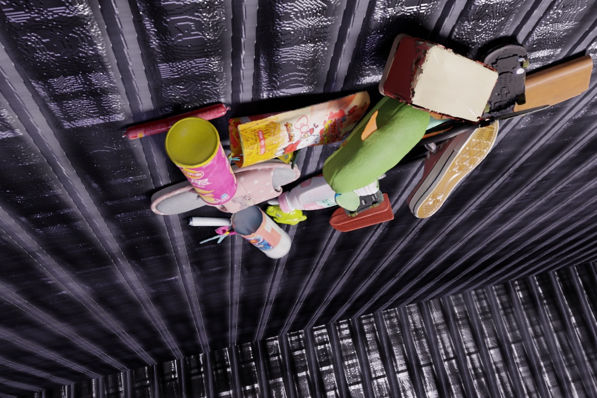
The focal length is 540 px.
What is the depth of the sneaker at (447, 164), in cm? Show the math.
Edge pixels: (496, 120), (413, 214)
True size across the line of sight ≈ 23.9 cm
Apparent size = √((496 − 413)² + (214 − 120)²) = 125 px
Depth = focal length × true size / apparent size = 540 × 23.9 / 125 = 103.2 cm
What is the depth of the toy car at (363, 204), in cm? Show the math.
Edge pixels: (344, 211), (382, 193)
True size across the line of sight ≈ 9.3 cm
Apparent size = √((382 − 344)² + (211 − 193)²) = 42 px
Depth = focal length × true size / apparent size = 540 × 9.3 / 42 = 119.6 cm
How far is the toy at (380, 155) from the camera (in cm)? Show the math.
Edge pixels: (336, 202), (428, 112)
True size across the line of sight ≈ 20.0 cm
Apparent size = √((428 − 336)² + (202 − 112)²) = 129 px
Depth = focal length × true size / apparent size = 540 × 20.0 / 129 = 83.7 cm
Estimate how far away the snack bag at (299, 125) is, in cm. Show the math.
Edge pixels: (230, 141), (365, 113)
True size across the line of sight ≈ 21.1 cm
Apparent size = √((365 − 230)² + (141 − 113)²) = 138 px
Depth = focal length × true size / apparent size = 540 × 21.1 / 138 = 82.6 cm
